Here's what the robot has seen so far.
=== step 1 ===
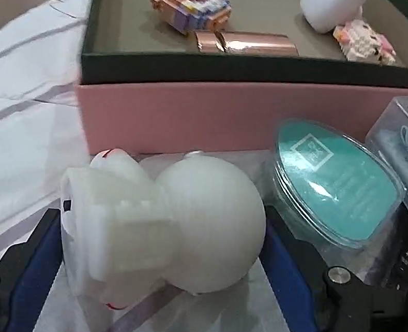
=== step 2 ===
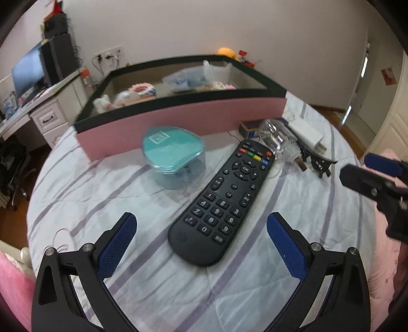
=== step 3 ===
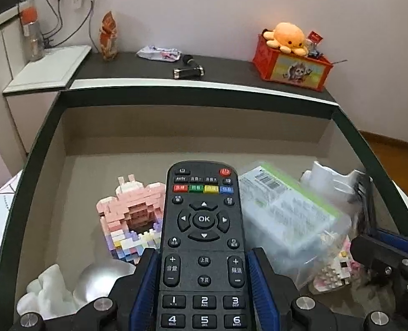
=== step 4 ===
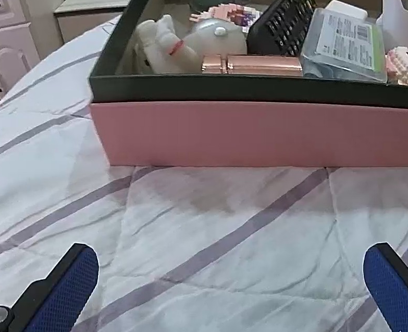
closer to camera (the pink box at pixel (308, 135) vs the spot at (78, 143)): The pink box at pixel (308, 135).
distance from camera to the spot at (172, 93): 0.14 metres.
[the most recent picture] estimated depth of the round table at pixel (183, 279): 0.14 metres.
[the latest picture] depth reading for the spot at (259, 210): 0.16 metres.
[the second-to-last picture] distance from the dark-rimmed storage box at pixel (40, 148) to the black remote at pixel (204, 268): 0.14 metres.
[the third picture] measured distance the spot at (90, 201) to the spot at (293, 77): 1.13 metres.
